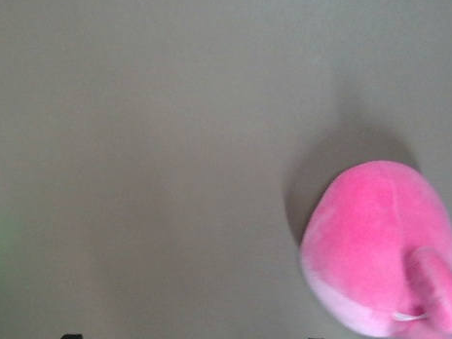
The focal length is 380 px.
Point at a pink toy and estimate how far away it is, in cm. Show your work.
Location: (379, 245)
Edges: (345, 324), (449, 219)
Span in pixels = sqrt((449 - 345)^2 + (324 - 219)^2) = 148 px
Actual span: about 13.4 cm
Depth = focal length * actual span / span in pixels = 380 * 13.4 / 148 = 34.4 cm
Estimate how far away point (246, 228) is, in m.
0.473
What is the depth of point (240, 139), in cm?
43.4
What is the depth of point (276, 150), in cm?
43.2
